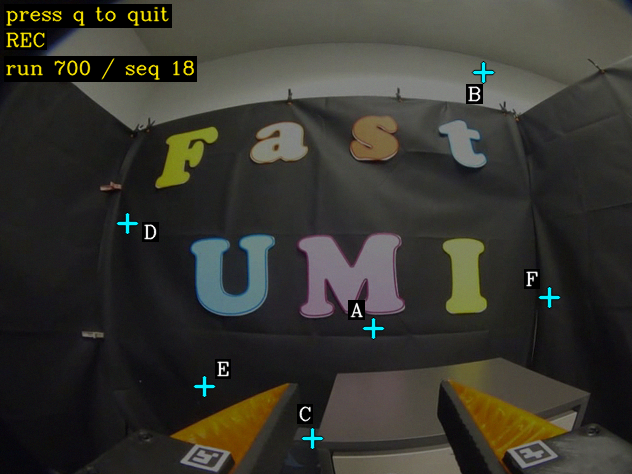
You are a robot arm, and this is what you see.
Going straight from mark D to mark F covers 174.4 cm.
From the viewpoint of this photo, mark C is 50.5 cm away.
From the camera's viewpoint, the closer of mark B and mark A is mark A.
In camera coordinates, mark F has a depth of 77.4 cm.
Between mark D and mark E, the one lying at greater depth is mark D.
